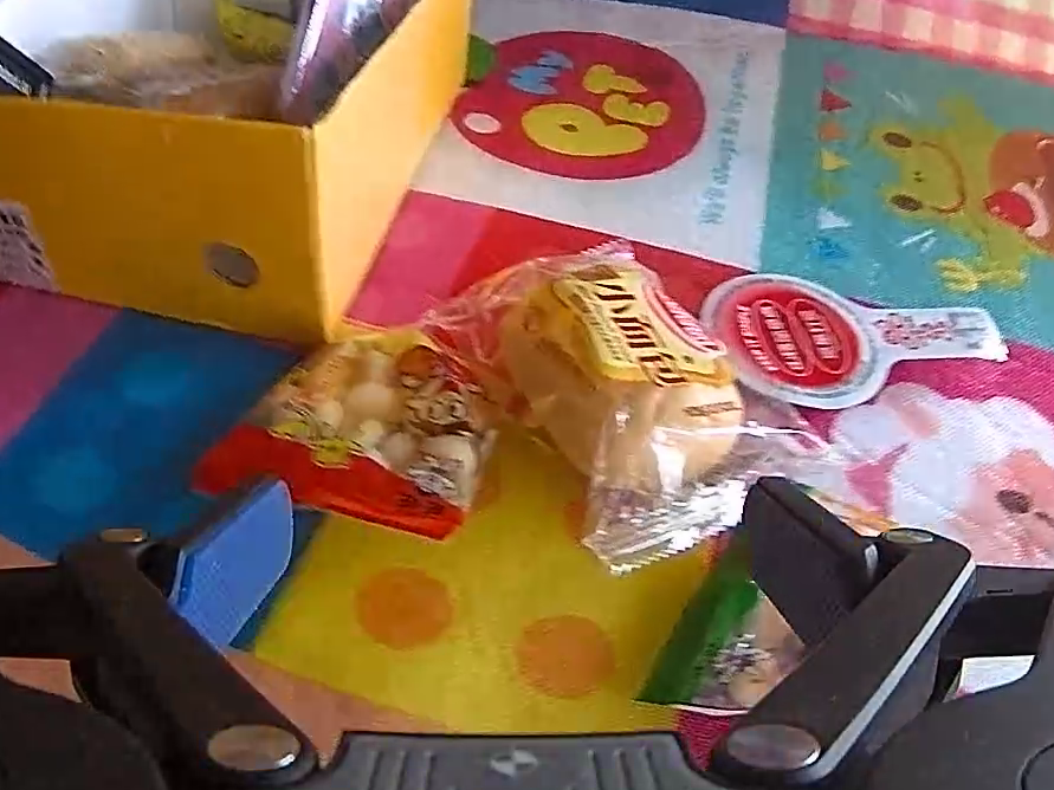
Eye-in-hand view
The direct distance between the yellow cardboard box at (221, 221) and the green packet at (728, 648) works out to 173 mm.
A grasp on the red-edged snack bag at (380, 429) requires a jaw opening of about 62 mm.
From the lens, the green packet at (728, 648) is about 186 mm away.
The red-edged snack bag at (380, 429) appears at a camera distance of 222 mm.
